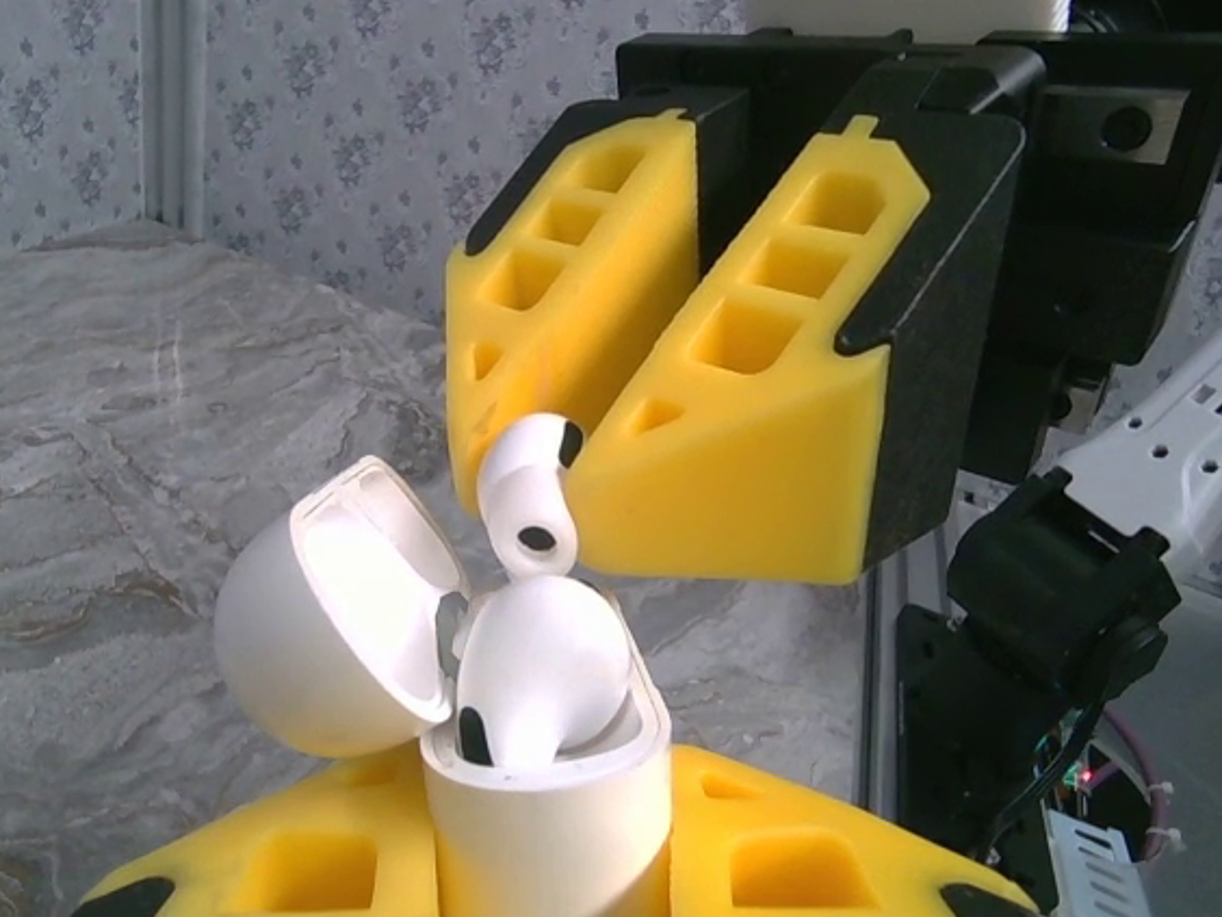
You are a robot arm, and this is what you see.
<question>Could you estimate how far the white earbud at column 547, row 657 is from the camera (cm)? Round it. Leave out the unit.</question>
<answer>7</answer>
